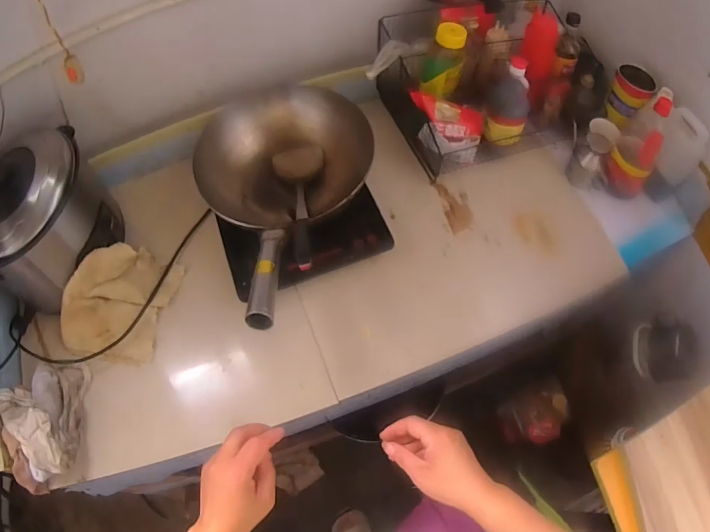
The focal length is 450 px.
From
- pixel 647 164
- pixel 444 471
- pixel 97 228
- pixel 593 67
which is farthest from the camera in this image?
pixel 593 67

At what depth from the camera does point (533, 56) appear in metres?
0.804

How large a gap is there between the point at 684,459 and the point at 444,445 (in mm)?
455

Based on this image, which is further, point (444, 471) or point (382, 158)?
point (382, 158)

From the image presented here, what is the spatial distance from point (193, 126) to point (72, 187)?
0.295 m

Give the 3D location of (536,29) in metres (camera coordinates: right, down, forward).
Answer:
(0.359, -0.476, 0.765)

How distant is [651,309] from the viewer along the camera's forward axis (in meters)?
0.883

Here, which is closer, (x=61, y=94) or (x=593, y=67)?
(x=61, y=94)

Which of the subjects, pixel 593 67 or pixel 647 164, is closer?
pixel 647 164

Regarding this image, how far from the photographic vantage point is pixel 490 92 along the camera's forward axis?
80.5 cm

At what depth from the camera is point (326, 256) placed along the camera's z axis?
74.1 cm

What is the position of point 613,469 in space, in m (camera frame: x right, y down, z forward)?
(0.378, 0.302, 0.538)

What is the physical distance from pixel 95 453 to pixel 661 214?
1203 mm

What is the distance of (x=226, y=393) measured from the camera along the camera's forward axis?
689mm

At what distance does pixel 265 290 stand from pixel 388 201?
357 millimetres

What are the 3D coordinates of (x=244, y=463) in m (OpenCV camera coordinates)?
(-0.102, 0.178, 0.376)

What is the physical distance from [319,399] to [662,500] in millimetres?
565

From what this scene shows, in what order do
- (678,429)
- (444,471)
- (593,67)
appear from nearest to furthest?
(444,471) → (678,429) → (593,67)

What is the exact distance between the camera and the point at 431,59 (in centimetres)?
75.8

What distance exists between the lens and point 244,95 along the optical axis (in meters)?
0.775

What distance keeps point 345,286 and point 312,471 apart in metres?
0.719

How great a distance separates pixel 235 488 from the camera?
363 mm

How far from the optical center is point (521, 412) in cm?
101.0
